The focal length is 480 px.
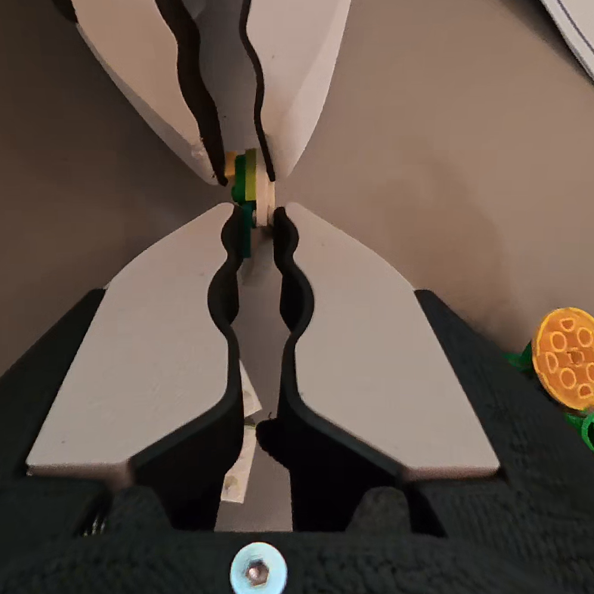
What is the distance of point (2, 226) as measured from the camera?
0.153m

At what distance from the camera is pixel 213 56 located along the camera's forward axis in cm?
16.4

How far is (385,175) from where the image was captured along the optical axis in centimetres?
18.1

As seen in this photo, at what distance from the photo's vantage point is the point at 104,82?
0.156m

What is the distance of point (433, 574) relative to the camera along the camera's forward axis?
0.180 feet
